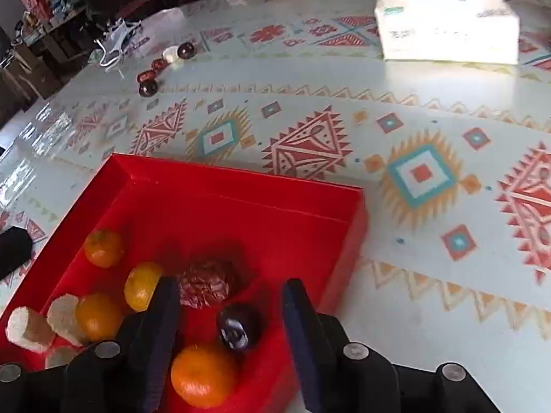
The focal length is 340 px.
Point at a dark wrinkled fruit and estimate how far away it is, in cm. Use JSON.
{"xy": [210, 281], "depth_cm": 18.7}
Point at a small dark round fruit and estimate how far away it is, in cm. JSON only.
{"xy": [240, 326], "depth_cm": 16.0}
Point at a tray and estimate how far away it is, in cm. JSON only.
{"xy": [280, 230], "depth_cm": 21.6}
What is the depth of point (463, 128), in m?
0.201
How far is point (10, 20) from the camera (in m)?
3.610
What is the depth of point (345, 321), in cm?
16.4
